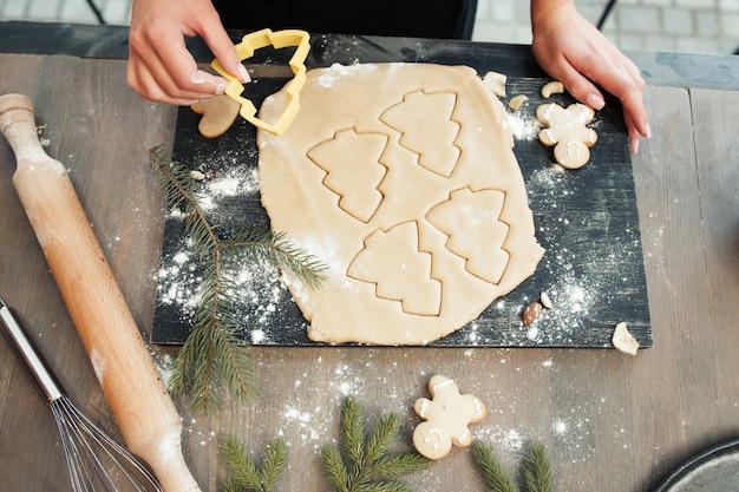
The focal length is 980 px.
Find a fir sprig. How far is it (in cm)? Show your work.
Position in the image: (220, 294)
Endpoints: (180, 164), (220, 405)
Span in the image = √((220 - 180)² + (405 - 164)²) = 244 px
Real span ≈ 22.6 cm
Depth = focal length · real span / span in the image = 980 · 22.6 / 244 = 90.8 cm
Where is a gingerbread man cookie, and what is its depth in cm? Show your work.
Position in the image: (445, 418)
Endpoints: (427, 457), (458, 387)
Span in the image = √((458 - 427)² + (457 - 387)²) = 77 px
Real span ≈ 7.0 cm
Depth = focal length · real span / span in the image = 980 · 7.0 / 77 = 89.1 cm
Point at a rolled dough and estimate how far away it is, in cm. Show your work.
Position in the image: (399, 201)
Endpoints: (347, 66), (449, 333)
Span in the image = √((449 - 347)² + (333 - 66)²) = 286 px
Real span ≈ 27.7 cm
Depth = focal length · real span / span in the image = 980 · 27.7 / 286 = 94.9 cm
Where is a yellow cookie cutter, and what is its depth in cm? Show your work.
Position in the image: (289, 89)
Endpoints: (257, 126), (281, 31)
Span in the image = √((281 - 257)² + (126 - 31)²) = 98 px
Real span ≈ 9.5 cm
Depth = focal length · real span / span in the image = 980 · 9.5 / 98 = 95.0 cm
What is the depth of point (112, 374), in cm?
87.3
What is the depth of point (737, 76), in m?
1.04
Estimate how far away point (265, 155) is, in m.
0.96
